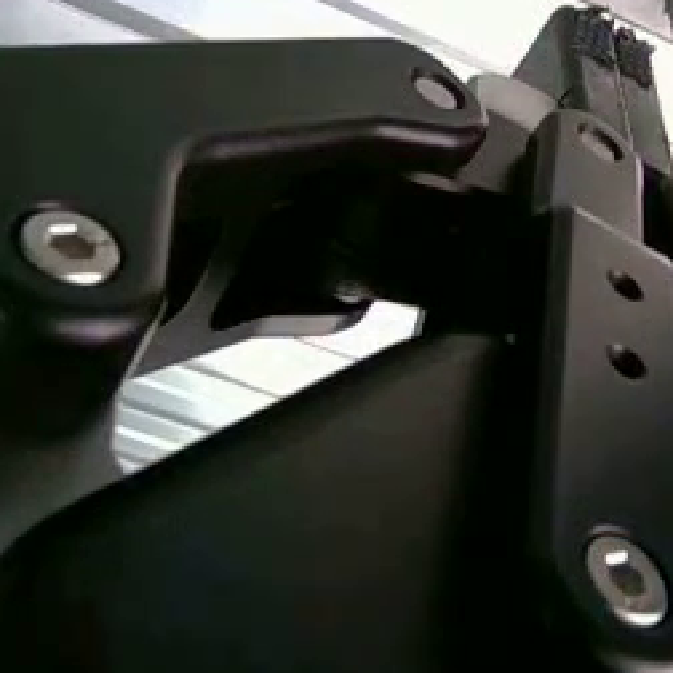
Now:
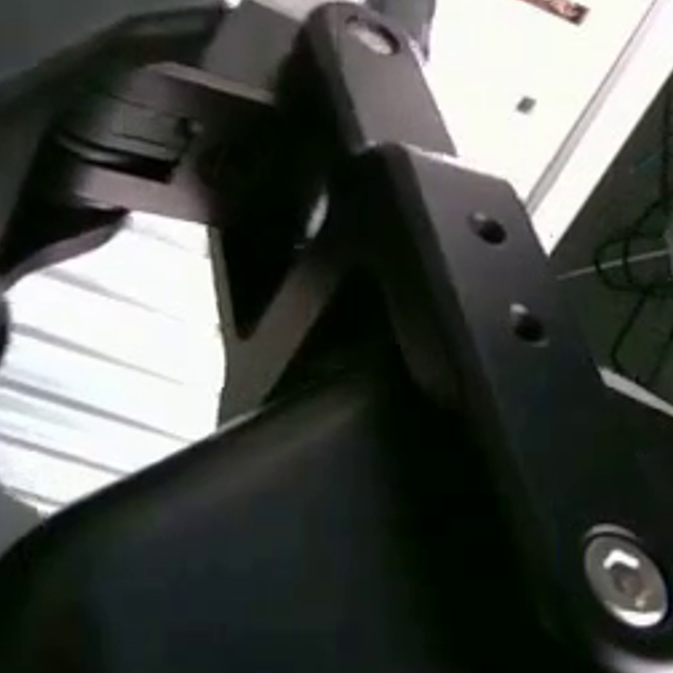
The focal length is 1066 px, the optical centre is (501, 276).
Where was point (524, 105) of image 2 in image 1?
out of view
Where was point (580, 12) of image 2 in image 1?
out of view
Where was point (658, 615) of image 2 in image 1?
on the gripper
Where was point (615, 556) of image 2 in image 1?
on the gripper
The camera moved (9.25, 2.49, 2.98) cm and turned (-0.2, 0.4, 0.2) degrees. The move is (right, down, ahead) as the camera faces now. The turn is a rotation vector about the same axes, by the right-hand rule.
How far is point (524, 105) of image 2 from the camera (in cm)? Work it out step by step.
Match in image 1: out of view, so can't triangulate
Depth ≈ 39.2 cm
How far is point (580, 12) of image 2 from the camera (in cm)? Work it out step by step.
Match in image 1: out of view, so can't triangulate
Depth ≈ 36.4 cm
